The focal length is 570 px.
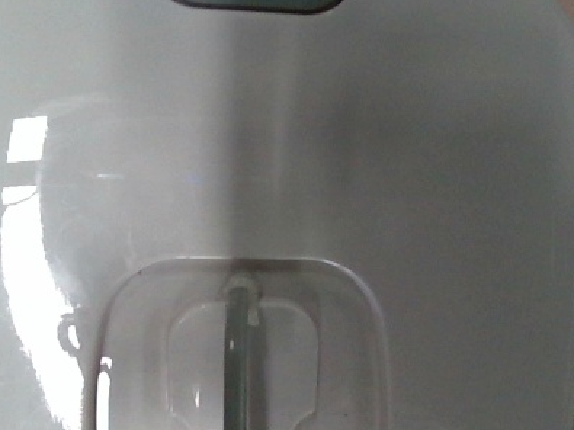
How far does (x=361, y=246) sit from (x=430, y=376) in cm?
5.4

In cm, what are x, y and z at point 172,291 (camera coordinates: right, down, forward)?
(-3.8, 2.5, 18.4)

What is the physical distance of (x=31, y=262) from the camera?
178 mm

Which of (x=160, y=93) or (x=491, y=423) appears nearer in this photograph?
(x=160, y=93)

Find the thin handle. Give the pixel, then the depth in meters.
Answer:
[241,350], 0.162 meters

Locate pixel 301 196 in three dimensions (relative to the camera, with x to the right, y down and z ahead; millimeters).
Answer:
(5, -6, 186)

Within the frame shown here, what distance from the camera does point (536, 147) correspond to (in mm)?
191

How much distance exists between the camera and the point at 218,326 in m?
0.184

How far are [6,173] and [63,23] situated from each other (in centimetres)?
4.9

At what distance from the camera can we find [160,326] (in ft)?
0.605

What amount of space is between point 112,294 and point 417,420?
116 millimetres

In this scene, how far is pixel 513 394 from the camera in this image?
201 mm

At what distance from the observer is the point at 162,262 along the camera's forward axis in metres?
0.184

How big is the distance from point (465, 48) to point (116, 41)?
10.8cm

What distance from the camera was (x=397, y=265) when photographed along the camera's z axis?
19.3 centimetres

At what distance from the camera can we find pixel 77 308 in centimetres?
18.2

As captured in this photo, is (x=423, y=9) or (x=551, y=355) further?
(x=551, y=355)
